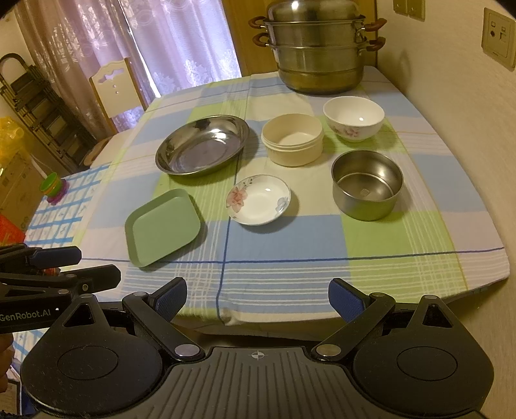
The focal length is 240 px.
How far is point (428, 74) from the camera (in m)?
0.39
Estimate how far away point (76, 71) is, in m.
1.32
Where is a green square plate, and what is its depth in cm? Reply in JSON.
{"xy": [162, 225], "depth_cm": 41.6}
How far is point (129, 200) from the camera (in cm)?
48.3
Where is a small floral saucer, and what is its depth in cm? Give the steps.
Pixel: (258, 200)
Opposite edges: (228, 213), (288, 187)
Span in pixels = √((288 − 228)² + (213 − 187)²) = 65 px
Real span ≈ 10.6 cm
Depth = focal length × real span ÷ span in pixels = 240 × 10.6 ÷ 65 = 39.1 cm
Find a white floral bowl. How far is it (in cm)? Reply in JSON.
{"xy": [353, 118], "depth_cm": 45.1}
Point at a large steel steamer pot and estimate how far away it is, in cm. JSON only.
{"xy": [318, 48], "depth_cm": 46.7}
